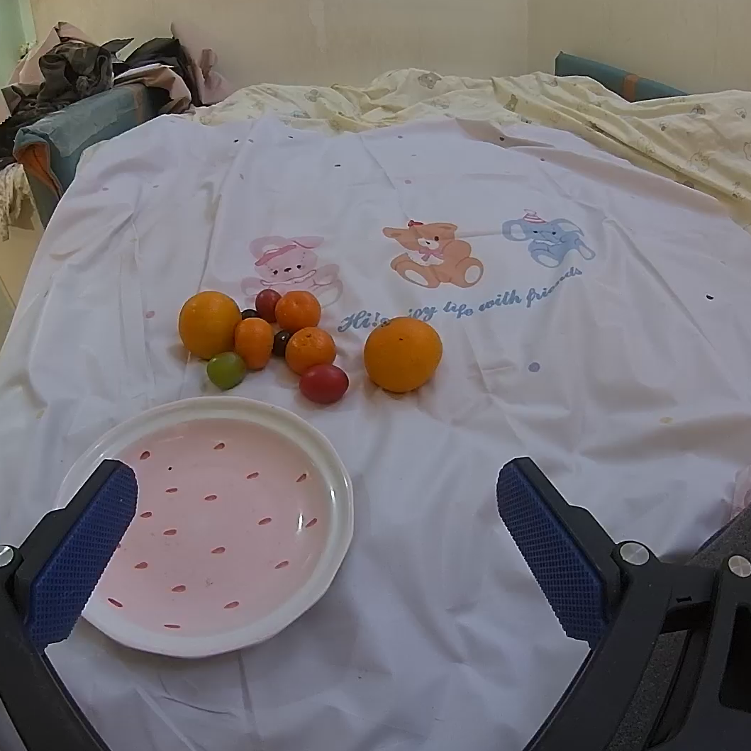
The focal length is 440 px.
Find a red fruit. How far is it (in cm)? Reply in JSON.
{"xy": [325, 383], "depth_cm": 34.5}
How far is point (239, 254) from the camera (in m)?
0.52
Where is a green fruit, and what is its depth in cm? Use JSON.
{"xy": [227, 370], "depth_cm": 35.8}
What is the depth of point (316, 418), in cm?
33.6
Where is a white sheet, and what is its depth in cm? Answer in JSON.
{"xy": [648, 364], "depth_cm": 30.8}
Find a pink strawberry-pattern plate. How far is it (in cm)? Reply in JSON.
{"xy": [238, 534], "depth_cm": 25.9}
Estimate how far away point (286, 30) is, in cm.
138.2
